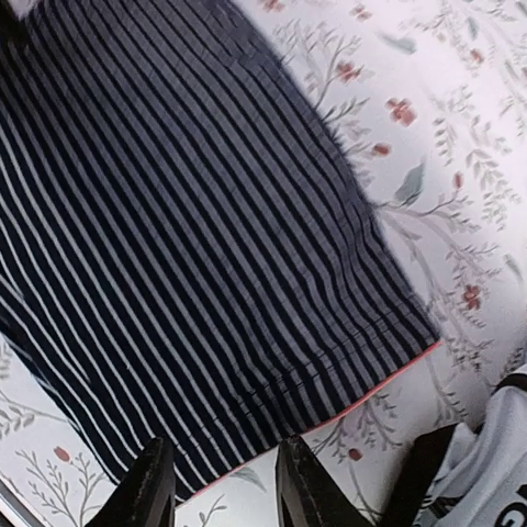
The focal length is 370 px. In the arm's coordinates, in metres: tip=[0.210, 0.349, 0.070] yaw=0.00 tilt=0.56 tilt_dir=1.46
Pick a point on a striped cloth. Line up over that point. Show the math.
Striped cloth: at (136, 192)
Where the gripper would land: (216, 402)
Gap right in the picture ≈ -0.032 m
Gap up in the picture ≈ 0.089 m
Picture right, in the arm's axes = (cos(yaw), sin(yaw)) = (cos(0.00), sin(0.00)) = (1.000, 0.000)
Picture up, in the arm's axes = (-sin(yaw), cos(yaw)) = (0.000, 1.000)
Move = gap right × picture right + gap up × picture up = -0.032 × (1.000, 0.000) + 0.089 × (0.000, 1.000) = (-0.032, 0.089) m
New position = tip + move = (0.210, 0.349) + (-0.032, 0.089) = (0.178, 0.438) m
Length of the move = √((-0.032)² + 0.089²) = 0.095 m
Already lined up (within 0.02 m)? 0.095 ≥ 0.02, so no
